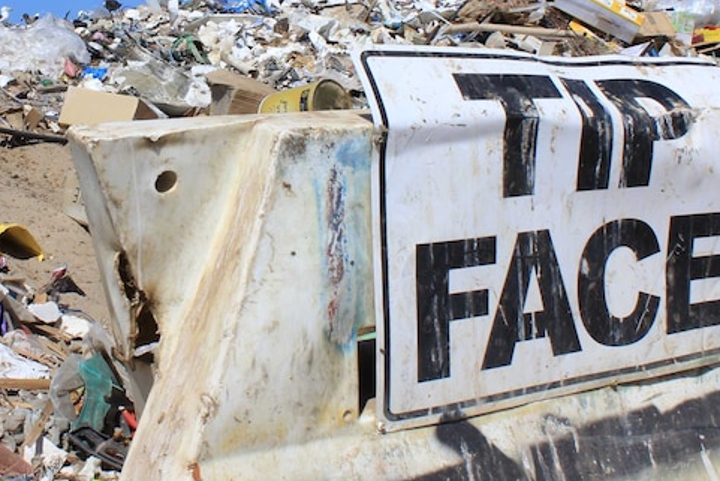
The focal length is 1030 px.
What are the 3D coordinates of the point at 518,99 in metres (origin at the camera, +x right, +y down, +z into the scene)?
(0.41, -0.37, 2.70)

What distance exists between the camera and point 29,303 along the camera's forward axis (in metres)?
5.19

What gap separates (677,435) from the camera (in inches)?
117

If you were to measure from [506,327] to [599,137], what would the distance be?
57cm

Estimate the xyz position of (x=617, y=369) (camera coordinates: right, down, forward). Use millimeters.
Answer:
(705, 351, 2913)

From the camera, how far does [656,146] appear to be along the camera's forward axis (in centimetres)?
290

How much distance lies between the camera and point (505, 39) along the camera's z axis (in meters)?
10.8

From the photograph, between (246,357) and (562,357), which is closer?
(246,357)

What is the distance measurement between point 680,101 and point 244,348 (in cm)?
152

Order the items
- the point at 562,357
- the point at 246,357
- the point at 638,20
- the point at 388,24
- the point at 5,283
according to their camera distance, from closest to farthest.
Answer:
the point at 246,357, the point at 562,357, the point at 5,283, the point at 638,20, the point at 388,24

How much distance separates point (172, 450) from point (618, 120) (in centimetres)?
147

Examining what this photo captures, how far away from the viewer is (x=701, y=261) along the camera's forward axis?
120 inches

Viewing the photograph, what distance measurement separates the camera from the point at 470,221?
8.54 feet

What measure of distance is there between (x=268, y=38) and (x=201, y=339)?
1108 cm

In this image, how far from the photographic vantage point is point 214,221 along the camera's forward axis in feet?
8.15

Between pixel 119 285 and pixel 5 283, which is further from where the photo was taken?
pixel 5 283

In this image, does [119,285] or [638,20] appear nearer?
[119,285]

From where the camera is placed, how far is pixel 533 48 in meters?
10.6

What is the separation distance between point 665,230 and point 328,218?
3.55ft

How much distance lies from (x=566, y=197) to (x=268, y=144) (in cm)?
86

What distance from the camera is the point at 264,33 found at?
13.2 meters

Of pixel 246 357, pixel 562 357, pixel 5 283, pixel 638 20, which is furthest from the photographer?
pixel 638 20

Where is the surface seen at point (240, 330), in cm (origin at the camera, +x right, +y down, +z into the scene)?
(-27, 20, 231)
